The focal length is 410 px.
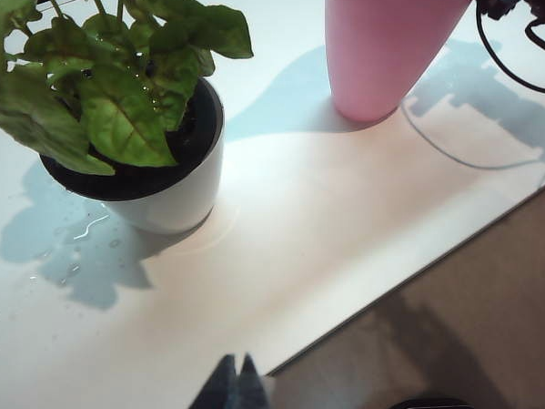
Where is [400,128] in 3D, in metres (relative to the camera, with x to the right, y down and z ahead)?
(0.153, -0.090, 0.492)

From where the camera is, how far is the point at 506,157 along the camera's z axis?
0.475 metres

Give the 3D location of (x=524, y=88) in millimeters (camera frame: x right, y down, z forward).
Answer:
(322, -148, 526)

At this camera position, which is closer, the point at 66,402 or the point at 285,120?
the point at 66,402

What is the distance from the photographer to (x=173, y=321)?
38.1cm

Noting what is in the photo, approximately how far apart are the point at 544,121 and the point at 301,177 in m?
0.311

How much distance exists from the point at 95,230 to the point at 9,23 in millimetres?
244

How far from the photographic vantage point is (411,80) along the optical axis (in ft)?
1.410

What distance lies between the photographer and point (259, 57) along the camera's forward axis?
544 mm

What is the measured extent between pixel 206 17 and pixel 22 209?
0.307 m

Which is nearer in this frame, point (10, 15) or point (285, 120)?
point (10, 15)

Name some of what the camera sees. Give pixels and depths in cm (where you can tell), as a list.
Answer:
- can [388,50]: 37.5 cm
- small puddle [82,235]: 41.9 cm
- plant [126,123]: 23.8 cm
- black cable [506,69]

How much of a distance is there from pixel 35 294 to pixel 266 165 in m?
0.260

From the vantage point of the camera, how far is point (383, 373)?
99.9cm

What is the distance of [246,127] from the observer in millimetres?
489

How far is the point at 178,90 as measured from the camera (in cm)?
26.0

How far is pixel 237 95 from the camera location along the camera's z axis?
0.512 m

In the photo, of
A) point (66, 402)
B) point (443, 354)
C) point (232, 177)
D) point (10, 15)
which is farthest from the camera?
point (443, 354)
